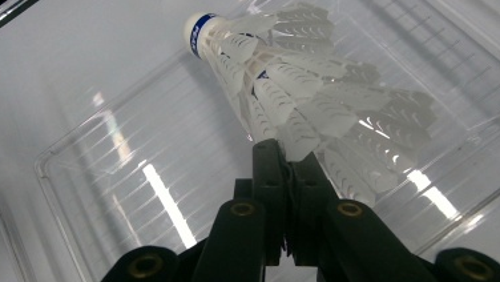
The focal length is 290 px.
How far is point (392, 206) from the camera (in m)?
0.142
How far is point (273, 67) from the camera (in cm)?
11.7
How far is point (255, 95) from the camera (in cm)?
11.8
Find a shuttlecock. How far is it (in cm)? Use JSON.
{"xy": [306, 100], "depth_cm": 10.9}
